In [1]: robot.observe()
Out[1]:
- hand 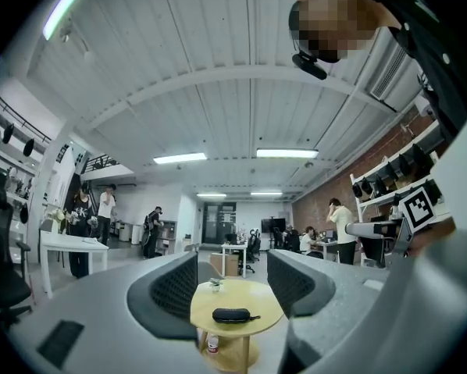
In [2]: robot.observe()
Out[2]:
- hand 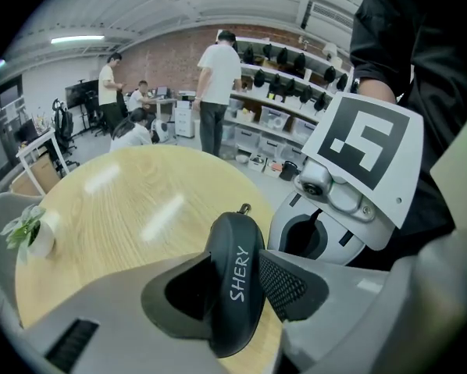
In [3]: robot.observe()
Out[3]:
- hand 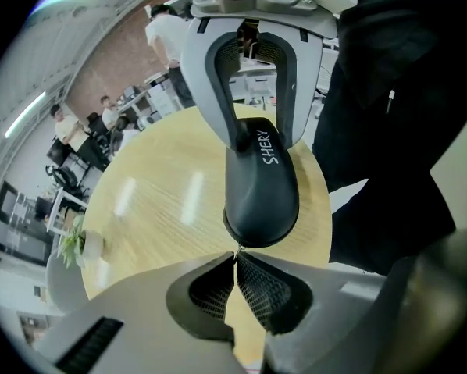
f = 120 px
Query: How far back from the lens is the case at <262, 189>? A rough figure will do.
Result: About 0.1 m
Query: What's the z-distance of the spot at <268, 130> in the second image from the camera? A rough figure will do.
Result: About 1.9 m
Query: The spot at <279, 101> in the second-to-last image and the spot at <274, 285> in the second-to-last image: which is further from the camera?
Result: The spot at <279, 101> in the second-to-last image
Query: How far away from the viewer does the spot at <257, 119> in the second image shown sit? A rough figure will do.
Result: About 2.0 m
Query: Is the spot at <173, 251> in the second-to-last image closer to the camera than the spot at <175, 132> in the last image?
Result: Yes
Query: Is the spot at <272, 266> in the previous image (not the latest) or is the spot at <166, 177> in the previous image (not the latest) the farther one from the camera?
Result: The spot at <166, 177> in the previous image (not the latest)
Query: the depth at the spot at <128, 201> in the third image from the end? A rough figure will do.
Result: About 4.2 m
